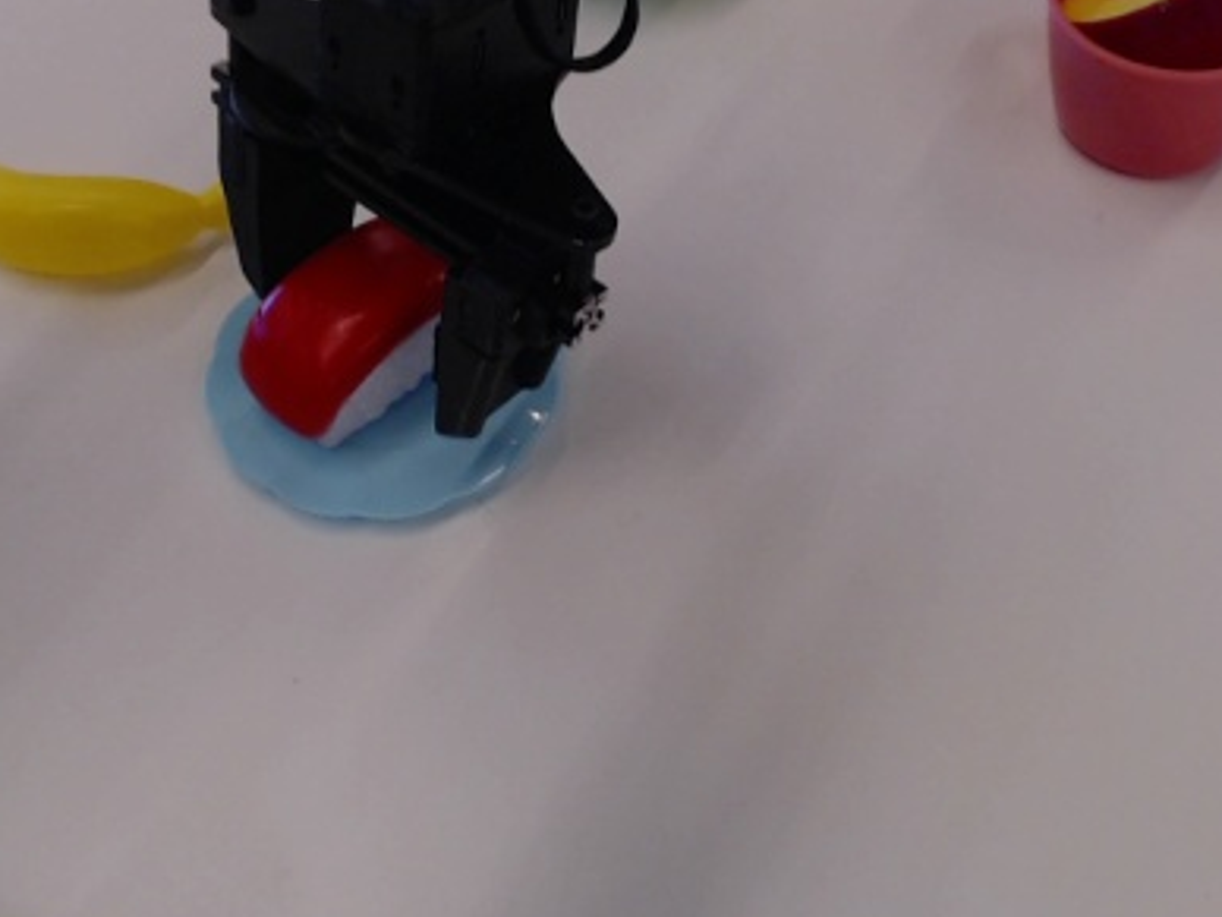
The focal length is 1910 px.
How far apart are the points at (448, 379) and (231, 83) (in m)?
0.075
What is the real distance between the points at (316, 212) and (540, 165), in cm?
7.6
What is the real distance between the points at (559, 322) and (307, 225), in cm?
7.9
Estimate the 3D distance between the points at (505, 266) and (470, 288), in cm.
0.8
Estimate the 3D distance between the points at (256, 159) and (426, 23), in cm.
6.9
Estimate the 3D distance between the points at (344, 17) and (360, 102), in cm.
1.8
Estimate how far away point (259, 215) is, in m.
0.401
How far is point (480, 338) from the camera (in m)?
0.366
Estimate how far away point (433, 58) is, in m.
0.344
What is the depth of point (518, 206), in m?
0.353
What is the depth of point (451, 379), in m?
0.382
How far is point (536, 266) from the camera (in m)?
0.360
